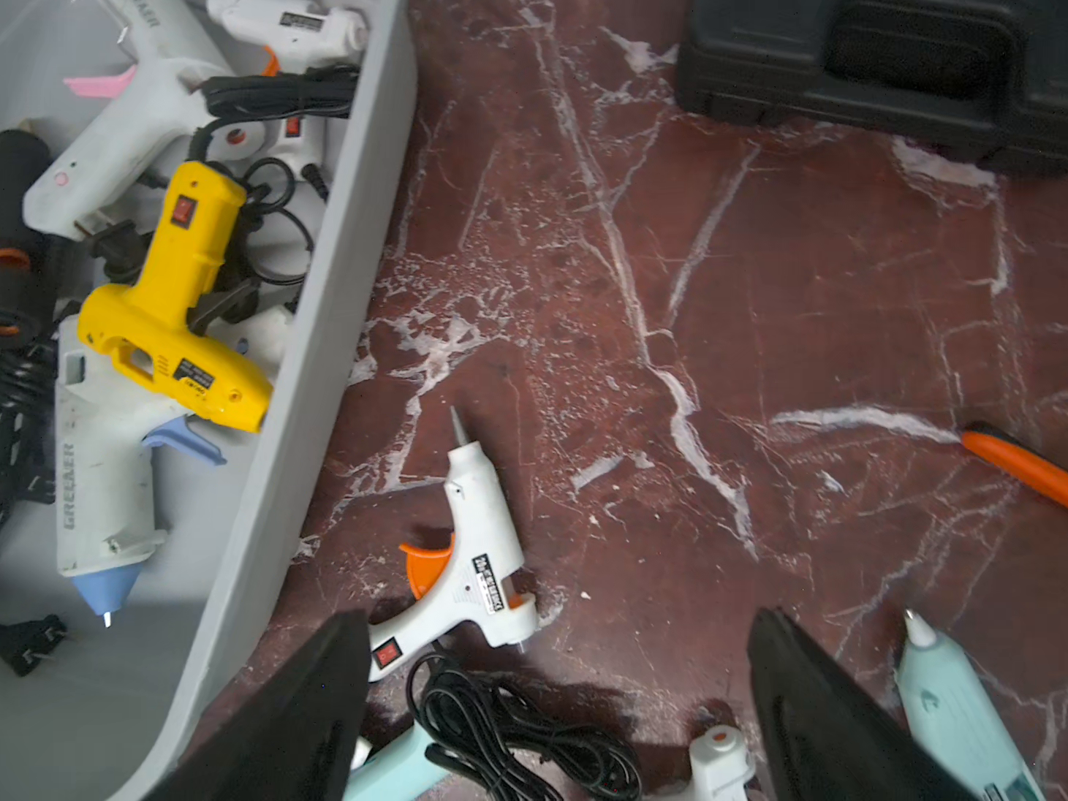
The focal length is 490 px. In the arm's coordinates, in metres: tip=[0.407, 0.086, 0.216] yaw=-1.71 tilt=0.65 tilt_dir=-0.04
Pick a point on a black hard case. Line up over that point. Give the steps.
Black hard case: at (930, 39)
Where the gripper would land: (582, 513)
Error right in the picture ~ 0.181 m
Error up in the picture ~ 0.230 m
Picture right, in the arm's axes = (cos(yaw), sin(yaw)) = (cos(-1.71), sin(-1.71)) = (-0.139, -0.990)
Picture up, in the arm's axes = (-sin(yaw), cos(yaw)) = (0.990, -0.139)
Move = error right * picture right + error up * picture up = 0.181 * (-0.139, -0.990) + 0.230 * (0.990, -0.139) = (0.203, -0.211) m
New position = tip + move = (0.407, 0.086) + (0.203, -0.211) = (0.610, -0.125) m
Length of the move = sqrt(0.203**2 + (-0.211)**2) = 0.293 m
Lined up before the move (within 0.02 m)? 0.293 >= 0.02, so no
